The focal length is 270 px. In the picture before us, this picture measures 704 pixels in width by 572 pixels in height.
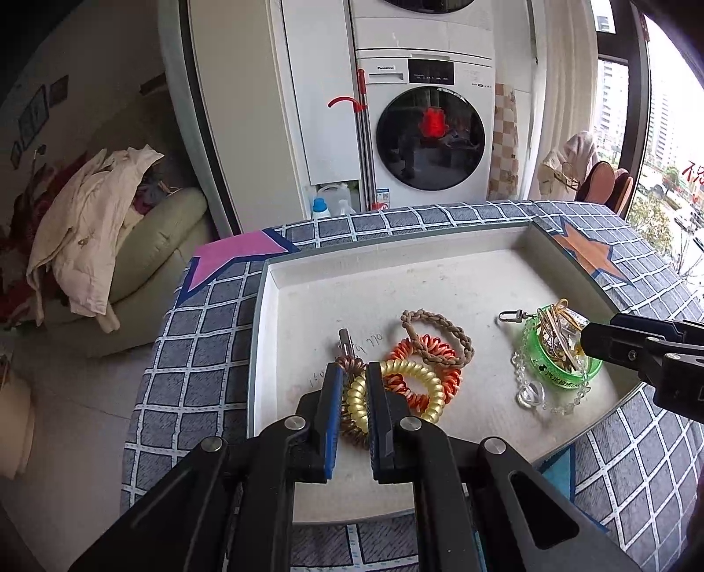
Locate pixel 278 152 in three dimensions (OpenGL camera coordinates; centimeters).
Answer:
(-25.0, 48.5, -76.7)

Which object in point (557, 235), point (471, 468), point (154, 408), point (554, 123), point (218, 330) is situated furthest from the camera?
point (554, 123)

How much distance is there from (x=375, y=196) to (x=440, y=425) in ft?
3.48

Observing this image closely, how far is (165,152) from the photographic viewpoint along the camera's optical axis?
76.7 cm

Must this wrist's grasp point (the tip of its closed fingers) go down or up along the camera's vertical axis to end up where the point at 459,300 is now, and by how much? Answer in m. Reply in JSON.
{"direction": "up", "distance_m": 0.035}

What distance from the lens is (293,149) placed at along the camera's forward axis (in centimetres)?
78.6

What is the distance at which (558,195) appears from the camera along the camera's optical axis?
78.0 centimetres

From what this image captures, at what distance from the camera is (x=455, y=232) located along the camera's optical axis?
25.1 cm

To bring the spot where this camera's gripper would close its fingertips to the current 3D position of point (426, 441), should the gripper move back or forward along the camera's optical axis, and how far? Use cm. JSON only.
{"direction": "back", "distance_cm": 6.0}

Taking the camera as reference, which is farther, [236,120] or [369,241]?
[236,120]

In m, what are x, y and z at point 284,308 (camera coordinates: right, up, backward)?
(-0.064, -0.006, -0.240)

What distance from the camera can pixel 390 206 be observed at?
122.0cm

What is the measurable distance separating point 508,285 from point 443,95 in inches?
41.62

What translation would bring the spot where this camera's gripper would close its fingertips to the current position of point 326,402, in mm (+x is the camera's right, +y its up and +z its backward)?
(-10, -2, 38)

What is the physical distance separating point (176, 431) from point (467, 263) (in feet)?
1.01

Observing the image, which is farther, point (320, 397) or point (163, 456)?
point (163, 456)

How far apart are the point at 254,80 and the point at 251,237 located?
0.65 metres

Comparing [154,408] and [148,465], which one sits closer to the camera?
[148,465]

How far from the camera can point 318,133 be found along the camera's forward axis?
3.270ft

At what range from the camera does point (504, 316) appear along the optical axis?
0.21 m

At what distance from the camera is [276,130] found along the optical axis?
0.71 metres

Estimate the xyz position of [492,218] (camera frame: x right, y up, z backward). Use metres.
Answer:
(0.186, 0.112, -0.324)

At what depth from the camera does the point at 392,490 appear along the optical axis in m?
0.13

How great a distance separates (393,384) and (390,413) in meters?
0.08

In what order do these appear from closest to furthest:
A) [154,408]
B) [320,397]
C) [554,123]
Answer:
1. [320,397]
2. [154,408]
3. [554,123]

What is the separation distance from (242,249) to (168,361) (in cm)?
17.4

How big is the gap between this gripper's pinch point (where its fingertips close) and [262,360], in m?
0.08
